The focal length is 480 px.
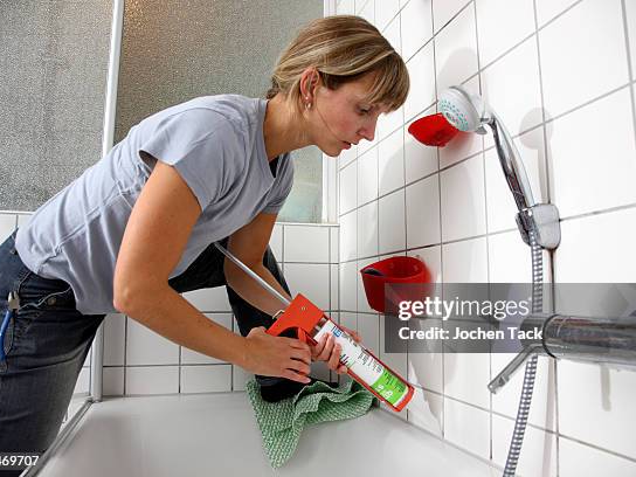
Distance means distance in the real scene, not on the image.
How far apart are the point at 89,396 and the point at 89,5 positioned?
1.15m

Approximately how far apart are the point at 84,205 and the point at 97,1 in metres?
0.99

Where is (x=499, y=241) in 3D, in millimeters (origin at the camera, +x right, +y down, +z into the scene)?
(287, 5, 762)

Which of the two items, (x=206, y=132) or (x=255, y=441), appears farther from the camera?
(x=255, y=441)

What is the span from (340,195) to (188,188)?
0.92 meters

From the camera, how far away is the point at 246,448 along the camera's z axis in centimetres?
112

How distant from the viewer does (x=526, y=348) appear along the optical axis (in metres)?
0.56

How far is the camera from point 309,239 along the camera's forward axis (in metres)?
1.51

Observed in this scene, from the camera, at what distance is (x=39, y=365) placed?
0.88 meters

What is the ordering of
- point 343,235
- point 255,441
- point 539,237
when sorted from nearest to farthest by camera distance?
point 539,237
point 255,441
point 343,235

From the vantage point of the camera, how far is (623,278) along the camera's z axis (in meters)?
0.55

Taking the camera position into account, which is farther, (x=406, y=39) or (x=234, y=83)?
(x=234, y=83)

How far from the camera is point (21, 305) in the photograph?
2.80 ft

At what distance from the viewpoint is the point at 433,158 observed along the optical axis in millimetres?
982

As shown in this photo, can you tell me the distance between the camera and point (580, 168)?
612mm

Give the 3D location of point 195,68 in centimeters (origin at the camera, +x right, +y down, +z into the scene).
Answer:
(-39, -54, 153)

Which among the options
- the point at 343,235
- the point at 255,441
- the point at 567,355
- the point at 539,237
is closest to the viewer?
the point at 567,355

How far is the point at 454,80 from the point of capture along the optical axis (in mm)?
916

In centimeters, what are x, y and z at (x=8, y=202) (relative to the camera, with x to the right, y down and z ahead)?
(-85, -10, 134)

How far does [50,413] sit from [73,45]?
1.08 meters

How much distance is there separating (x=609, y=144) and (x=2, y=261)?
981 mm

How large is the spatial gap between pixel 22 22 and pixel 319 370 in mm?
1343

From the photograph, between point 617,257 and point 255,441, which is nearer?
point 617,257
